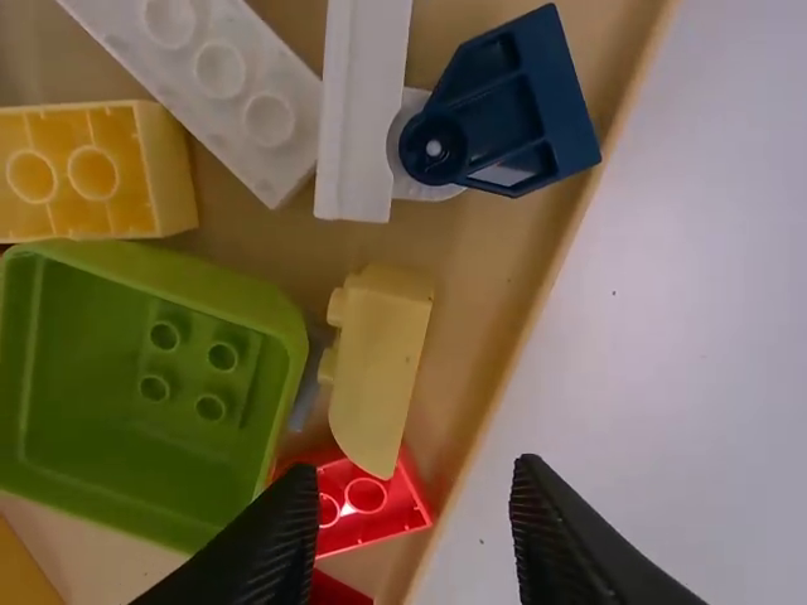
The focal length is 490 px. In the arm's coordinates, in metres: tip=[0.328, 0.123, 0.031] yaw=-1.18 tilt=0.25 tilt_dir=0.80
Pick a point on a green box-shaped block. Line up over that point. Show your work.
Green box-shaped block: at (144, 380)
Where the gripper would land: (435, 377)
Gap right in the picture ~ -0.079 m
Gap up in the picture ~ 0.005 m
Picture right, in the arm's axes = (cos(yaw), sin(yaw)) = (cos(-1.18), sin(-1.18)) = (0.381, -0.925)
Picture up, in the arm's axes = (-sin(yaw), cos(yaw)) = (0.925, 0.381)
Move = gap right * picture right + gap up * picture up = -0.079 * (0.381, -0.925) + 0.005 * (0.925, 0.381) = (-0.025, 0.075) m
Target = tip + move = (0.328, 0.123) + (-0.025, 0.075) = (0.303, 0.198) m
Length of the move = sqrt((-0.025)**2 + 0.075**2) = 0.079 m
Lined up before the move (within 0.02 m)? 0.079 >= 0.02, so no
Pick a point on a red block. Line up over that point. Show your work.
Red block: at (367, 499)
Where the gripper would land: (435, 377)
Gap right in the picture ~ -0.021 m
Gap up in the picture ~ -0.038 m
Picture right, in the arm's axes = (cos(yaw), sin(yaw)) = (cos(-1.18), sin(-1.18)) = (0.381, -0.925)
Picture up, in the arm's axes = (-sin(yaw), cos(yaw)) = (0.925, 0.381)
Move = gap right * picture right + gap up * picture up = -0.021 * (0.381, -0.925) + (-0.038) * (0.925, 0.381) = (-0.043, 0.005) m
Target = tip + move = (0.328, 0.123) + (-0.043, 0.005) = (0.285, 0.128) m
Length of the move = sqrt((-0.043)**2 + 0.005**2) = 0.043 m
Lined up before the move (within 0.02 m)? 0.043 >= 0.02, so no
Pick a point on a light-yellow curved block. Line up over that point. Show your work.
Light-yellow curved block: at (380, 358)
Where the gripper would land: (435, 377)
Gap right in the picture ~ -0.012 m
Gap up in the picture ~ 0.017 m
Picture right, in the arm's axes = (cos(yaw), sin(yaw)) = (cos(-1.18), sin(-1.18)) = (0.381, -0.925)
Picture up, in the arm's axes = (-sin(yaw), cos(yaw)) = (0.925, 0.381)
Move = gap right * picture right + gap up * picture up = -0.012 * (0.381, -0.925) + 0.017 * (0.925, 0.381) = (0.011, 0.018) m
Target = tip + move = (0.328, 0.123) + (0.011, 0.018) = (0.339, 0.141) m
Length of the move = sqrt(0.011**2 + 0.018**2) = 0.021 m
Lined up before the move (within 0.02 m)? 0.021 >= 0.02, so no
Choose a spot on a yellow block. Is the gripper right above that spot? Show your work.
Yellow block: at (95, 170)
Where the gripper would land: (435, 377)
Gap right in the picture ~ -0.083 m
Gap up in the picture ~ 0.061 m
Picture right, in the arm's axes = (cos(yaw), sin(yaw)) = (cos(-1.18), sin(-1.18)) = (0.381, -0.925)
Picture up, in the arm's axes = (-sin(yaw), cos(yaw)) = (0.925, 0.381)
Move = gap right * picture right + gap up * picture up = -0.083 * (0.381, -0.925) + 0.061 * (0.925, 0.381) = (0.025, 0.100) m
Target = tip + move = (0.328, 0.123) + (0.025, 0.100) = (0.353, 0.223) m
Length of the move = sqrt(0.025**2 + 0.100**2) = 0.103 m
Lined up (within 0.02 m)? 0.103 >= 0.02, so no
